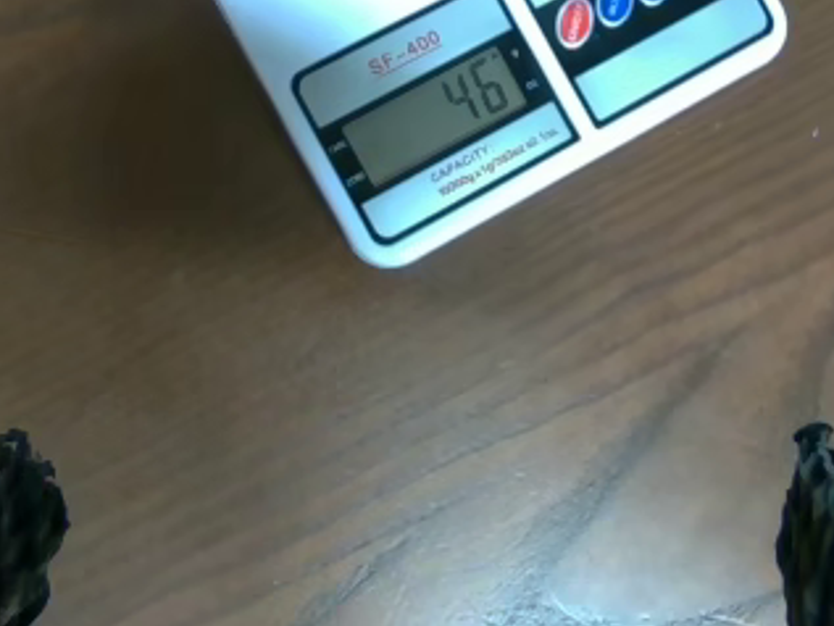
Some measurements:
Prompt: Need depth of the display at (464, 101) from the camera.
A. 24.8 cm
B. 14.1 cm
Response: A.

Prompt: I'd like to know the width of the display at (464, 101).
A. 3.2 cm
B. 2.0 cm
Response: B.

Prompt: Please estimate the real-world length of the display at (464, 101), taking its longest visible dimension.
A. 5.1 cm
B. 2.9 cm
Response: A.

